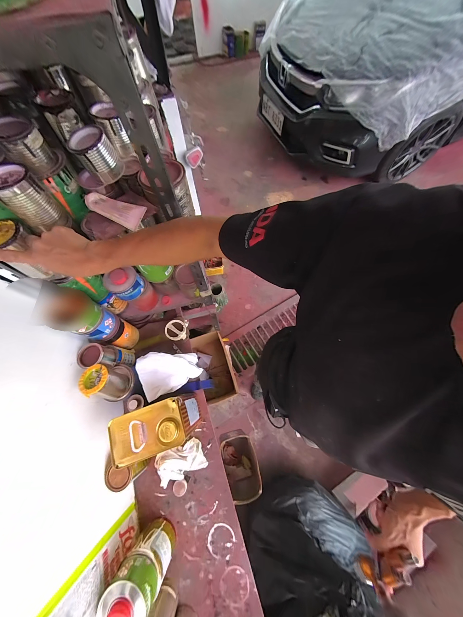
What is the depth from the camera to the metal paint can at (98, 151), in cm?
40.9
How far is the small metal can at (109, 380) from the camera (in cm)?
55.9
